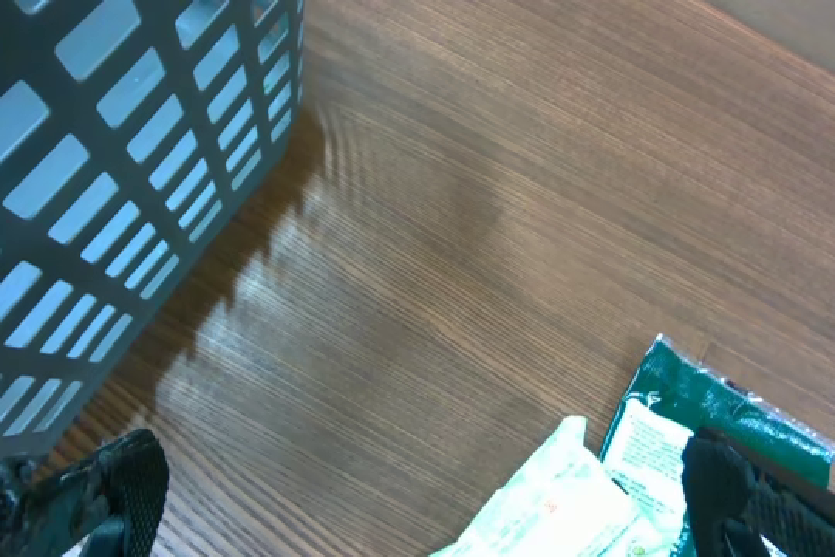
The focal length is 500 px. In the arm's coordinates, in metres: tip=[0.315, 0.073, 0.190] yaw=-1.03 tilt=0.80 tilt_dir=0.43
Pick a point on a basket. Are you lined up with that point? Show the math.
Basket: at (79, 170)
Where the gripper would land if it went straight down: (382, 454)
Error right in the picture ~ -0.106 m
Error up in the picture ~ 0.084 m
Picture right, in the arm's axes = (cos(yaw), sin(yaw)) = (cos(-1.03), sin(-1.03)) = (0.515, -0.857)
Picture up, in the arm's axes = (-sin(yaw), cos(yaw)) = (0.857, 0.515)
Move = error right * picture right + error up * picture up = -0.106 * (0.515, -0.857) + 0.084 * (0.857, 0.515) = (0.017, 0.134) m
Goal = tip + move = (0.315, 0.073) + (0.017, 0.134) = (0.332, 0.207) m
Distance to move = sqrt(0.017**2 + 0.134**2) = 0.135 m
Lined up (within 0.02 m)? 0.135 >= 0.02, so no
